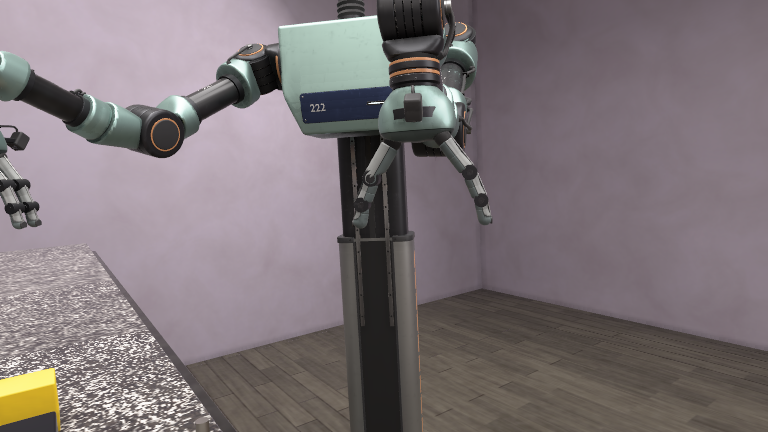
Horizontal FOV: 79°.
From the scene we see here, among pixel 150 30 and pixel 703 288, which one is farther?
pixel 703 288

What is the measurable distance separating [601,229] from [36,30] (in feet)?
12.316

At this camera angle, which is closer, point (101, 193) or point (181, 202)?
point (101, 193)

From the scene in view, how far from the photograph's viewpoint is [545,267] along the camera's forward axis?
154.34 inches

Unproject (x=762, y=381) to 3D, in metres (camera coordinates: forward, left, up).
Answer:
(2.367, -1.910, -0.835)

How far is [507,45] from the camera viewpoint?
4027 millimetres

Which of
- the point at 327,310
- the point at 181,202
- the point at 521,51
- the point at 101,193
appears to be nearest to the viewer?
the point at 101,193

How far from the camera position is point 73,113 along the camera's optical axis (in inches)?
30.83

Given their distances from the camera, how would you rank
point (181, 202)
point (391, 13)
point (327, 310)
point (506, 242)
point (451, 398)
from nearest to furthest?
point (391, 13), point (451, 398), point (181, 202), point (327, 310), point (506, 242)

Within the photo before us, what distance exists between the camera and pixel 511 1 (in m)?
3.953

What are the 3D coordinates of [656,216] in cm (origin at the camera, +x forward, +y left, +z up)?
(316.3, -183.8, -0.3)

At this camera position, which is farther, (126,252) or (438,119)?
(126,252)

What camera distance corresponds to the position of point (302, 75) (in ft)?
3.507

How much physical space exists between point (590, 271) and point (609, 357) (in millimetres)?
963

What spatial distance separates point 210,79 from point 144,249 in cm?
113.5

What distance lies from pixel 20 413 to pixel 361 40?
34.65 inches

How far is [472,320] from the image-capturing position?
140.63 inches

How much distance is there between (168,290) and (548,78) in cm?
317.7

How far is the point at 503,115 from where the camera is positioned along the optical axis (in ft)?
13.553

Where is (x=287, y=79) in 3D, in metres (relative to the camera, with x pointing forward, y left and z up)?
(1.076, 0.221, 0.313)

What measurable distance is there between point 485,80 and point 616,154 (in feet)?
4.648

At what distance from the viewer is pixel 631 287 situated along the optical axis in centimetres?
334.5

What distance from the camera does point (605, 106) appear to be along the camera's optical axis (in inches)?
133.01
